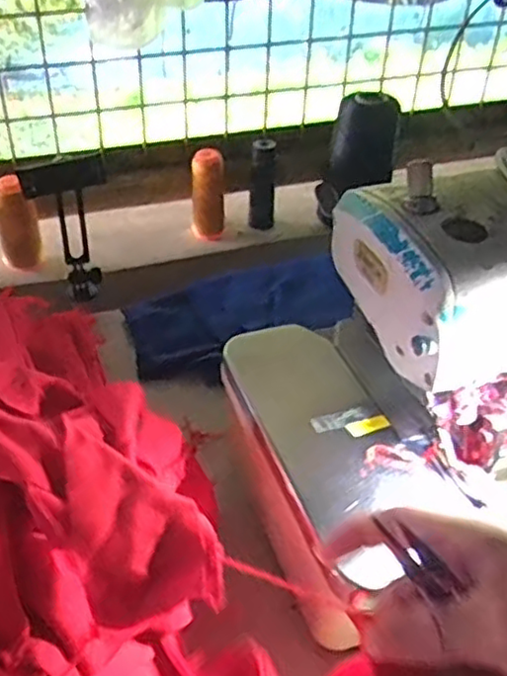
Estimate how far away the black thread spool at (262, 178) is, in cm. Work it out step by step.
Edge pixels: (263, 137), (260, 230)
True size ≈ 12.4 cm
Size in pixels = √((263 - 260)² + (230 - 137)²) = 93 px
Focal length ≈ 670 px
Depth = focal length × true size / size in pixels = 670 × 12.4 / 93 = 89.3 cm
